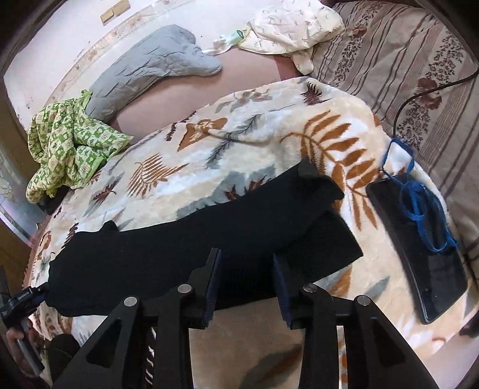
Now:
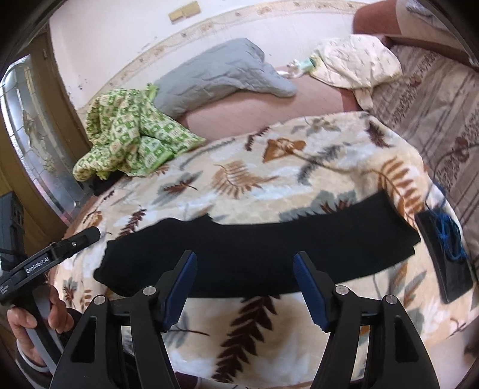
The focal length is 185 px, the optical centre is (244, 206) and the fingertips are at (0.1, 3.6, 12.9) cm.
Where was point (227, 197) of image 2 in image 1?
[135, 198]
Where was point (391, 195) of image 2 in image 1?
[320, 163]
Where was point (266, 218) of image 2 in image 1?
[164, 218]
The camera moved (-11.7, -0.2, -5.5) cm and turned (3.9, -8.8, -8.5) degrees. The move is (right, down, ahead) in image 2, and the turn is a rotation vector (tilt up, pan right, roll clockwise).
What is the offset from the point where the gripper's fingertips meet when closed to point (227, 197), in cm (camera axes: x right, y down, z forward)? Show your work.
In image 1: (135, 198)
Lens distortion: too large to triangulate
Depth ~ 39.0 cm
Right of the camera = (x - centre x) * depth / focal length = (227 - 244) * 39.0 / 185 = -3.6 cm
Down from the camera = (y - centre y) * depth / focal length = (197 - 206) * 39.0 / 185 = -1.9 cm
From the fingertips = (right, down, depth) - fingertips = (-3.6, -1.9, 39.0) - (0.1, 3.6, 12.9) = (-3.7, -5.5, 26.1) cm
If I closed now, would that point be between the fingertips? no
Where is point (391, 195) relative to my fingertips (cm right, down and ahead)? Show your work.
In image 1: (320, 163)
Lens distortion: too large to triangulate
Depth ~ 21.6 cm
Right of the camera ~ 22.5 cm
Down from the camera ~ -1.6 cm
From the fingertips = (right, down, depth) - fingertips = (22.5, -1.6, 21.6) - (0.1, 3.6, 12.9) = (22.4, -5.2, 8.7) cm
If I closed now, would that point be between the fingertips? no
